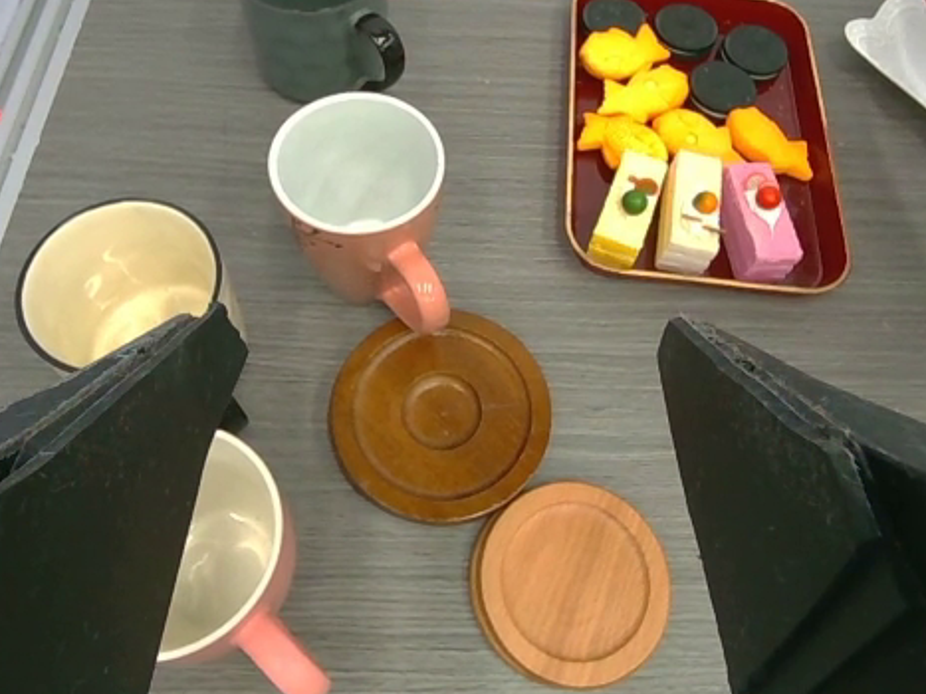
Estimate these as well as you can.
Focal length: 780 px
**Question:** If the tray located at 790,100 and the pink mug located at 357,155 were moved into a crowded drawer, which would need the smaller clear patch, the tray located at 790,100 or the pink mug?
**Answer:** the pink mug

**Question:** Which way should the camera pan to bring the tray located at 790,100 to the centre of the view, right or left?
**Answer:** right

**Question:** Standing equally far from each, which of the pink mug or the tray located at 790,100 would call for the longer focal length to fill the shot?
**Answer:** the pink mug

